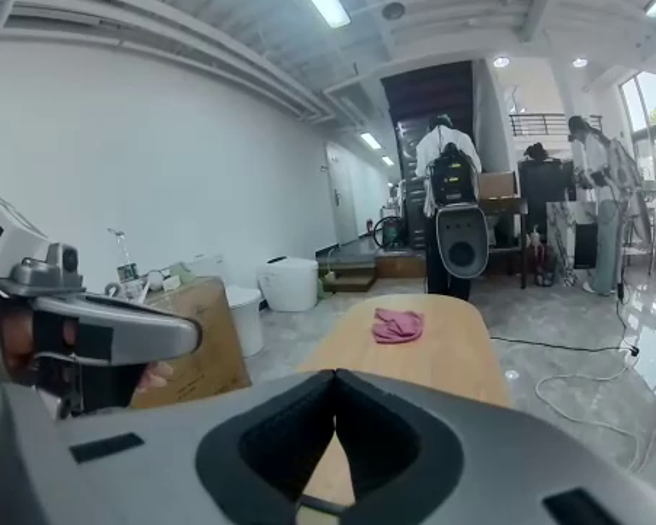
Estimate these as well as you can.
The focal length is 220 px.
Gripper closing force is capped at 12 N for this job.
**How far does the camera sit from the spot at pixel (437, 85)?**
Looks like 2.28 m.

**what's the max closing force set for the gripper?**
The closing force is capped at 12 N.

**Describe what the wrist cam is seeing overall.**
The view looks over a grey and black gripper at a light wood table with a crumpled pink cloth on it. Behind it is a white-walled indoor space with a cardboard box and white bins on the left. Two people stand further back on the right, with cables running across the grey floor.

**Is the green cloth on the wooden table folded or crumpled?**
It's pink, not green, and it's crumpled.

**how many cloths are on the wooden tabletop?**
Just one.

